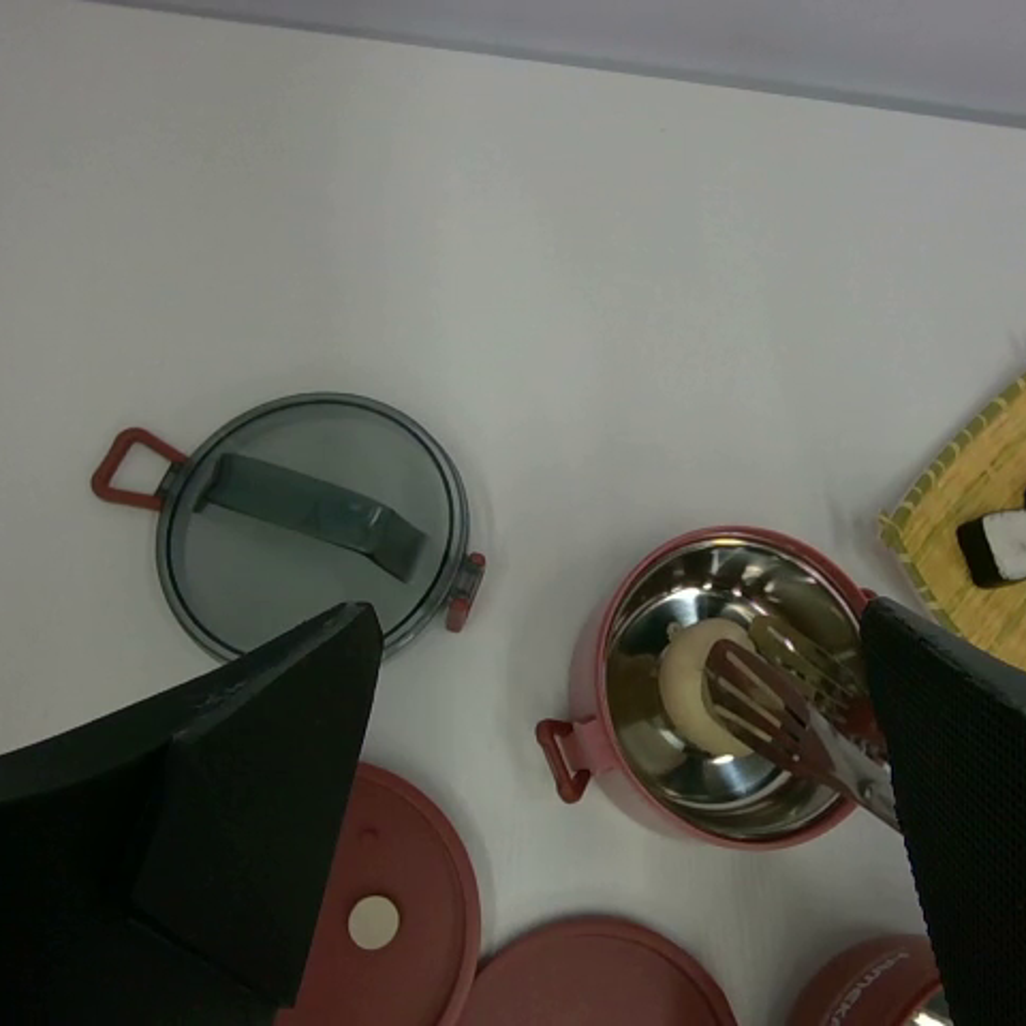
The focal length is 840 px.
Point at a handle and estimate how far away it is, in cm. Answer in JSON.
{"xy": [133, 437], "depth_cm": 40.7}
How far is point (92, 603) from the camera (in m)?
0.38
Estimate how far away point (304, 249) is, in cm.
46.1
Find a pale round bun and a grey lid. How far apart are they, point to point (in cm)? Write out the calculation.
Pale round bun: at (685, 693), depth ≈ 36.3 cm
Grey lid: at (323, 501), depth ≈ 35.7 cm
Offset in the image plane ≈ 17.6 cm
Depth offset = 36.3 − 35.7 = 0.6 cm
Total distance = √(offset in the image plane² + depth offset²) = √(17.6² + 0.6²) = 17.6 cm
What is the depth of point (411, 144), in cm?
49.9
